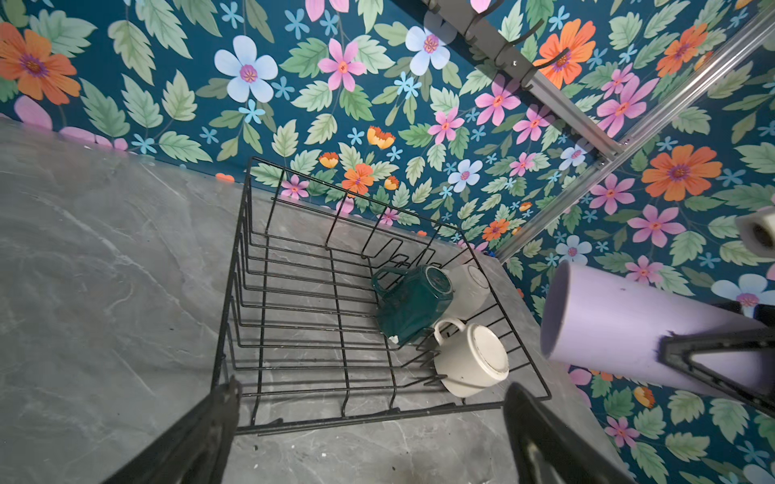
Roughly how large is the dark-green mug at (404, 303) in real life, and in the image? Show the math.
True size ≈ 12.1 cm
Opposite edges: (378, 307), (452, 298)
Size in the image = √((452 - 378)² + (307 - 298)²) = 75 px
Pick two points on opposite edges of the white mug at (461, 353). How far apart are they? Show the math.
True size ≈ 10.7 cm
Opposite edges: (435, 367), (497, 337)
Size in the image = √((497 - 435)² + (367 - 337)²) = 69 px
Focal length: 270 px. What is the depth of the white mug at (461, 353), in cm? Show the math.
Depth = focal length · true size / size in the image = 270 · 10.7 / 69 = 41.9 cm
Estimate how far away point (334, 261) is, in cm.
51.2
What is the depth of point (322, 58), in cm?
43.3
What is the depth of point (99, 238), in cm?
33.5
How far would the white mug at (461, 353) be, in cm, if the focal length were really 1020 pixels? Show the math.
Depth = focal length · true size / size in the image = 1020 · 10.7 / 69 = 158.2 cm
